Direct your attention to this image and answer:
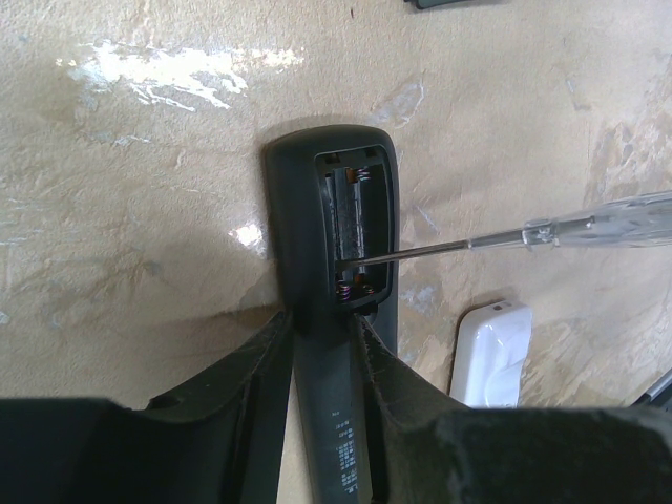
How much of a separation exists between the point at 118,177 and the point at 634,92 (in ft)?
0.96

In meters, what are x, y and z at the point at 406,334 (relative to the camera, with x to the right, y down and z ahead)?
(0.031, 0.038, 0.197)

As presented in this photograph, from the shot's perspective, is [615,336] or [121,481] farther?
[615,336]

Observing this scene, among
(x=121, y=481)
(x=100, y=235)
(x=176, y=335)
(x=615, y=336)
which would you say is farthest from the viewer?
(x=615, y=336)

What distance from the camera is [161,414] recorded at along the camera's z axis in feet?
0.21

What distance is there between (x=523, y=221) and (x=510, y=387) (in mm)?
92

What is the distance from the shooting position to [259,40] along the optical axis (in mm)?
124

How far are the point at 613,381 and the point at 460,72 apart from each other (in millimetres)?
344

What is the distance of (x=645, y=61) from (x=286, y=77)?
0.800ft

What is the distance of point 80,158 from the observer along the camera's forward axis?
107 millimetres

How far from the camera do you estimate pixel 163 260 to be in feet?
0.41

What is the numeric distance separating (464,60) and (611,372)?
0.33 m

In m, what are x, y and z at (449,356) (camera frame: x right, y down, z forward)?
(0.058, 0.055, 0.221)

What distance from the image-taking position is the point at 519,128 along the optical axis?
0.20 metres

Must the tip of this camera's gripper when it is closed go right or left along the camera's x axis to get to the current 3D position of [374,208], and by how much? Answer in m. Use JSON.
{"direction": "right", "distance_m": 0.019}

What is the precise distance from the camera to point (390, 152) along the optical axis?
14.1cm

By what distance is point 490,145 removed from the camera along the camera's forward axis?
0.634 feet

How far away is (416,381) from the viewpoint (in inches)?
3.42

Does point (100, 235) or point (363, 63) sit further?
point (363, 63)

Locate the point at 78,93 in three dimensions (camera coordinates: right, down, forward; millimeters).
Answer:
(-68, -41, 103)

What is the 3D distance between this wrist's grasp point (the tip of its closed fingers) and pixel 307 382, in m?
0.02

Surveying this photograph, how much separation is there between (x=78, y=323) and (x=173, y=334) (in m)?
0.03

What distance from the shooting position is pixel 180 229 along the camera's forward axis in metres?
0.13

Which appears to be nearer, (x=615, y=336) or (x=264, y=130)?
(x=264, y=130)

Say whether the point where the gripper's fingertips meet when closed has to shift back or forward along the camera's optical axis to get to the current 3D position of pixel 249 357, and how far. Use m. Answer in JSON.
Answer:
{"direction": "back", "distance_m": 0.048}

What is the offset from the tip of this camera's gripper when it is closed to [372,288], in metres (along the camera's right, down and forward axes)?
(0.019, -0.012, 0.003)

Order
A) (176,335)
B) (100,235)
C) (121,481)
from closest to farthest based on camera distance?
(121,481), (100,235), (176,335)
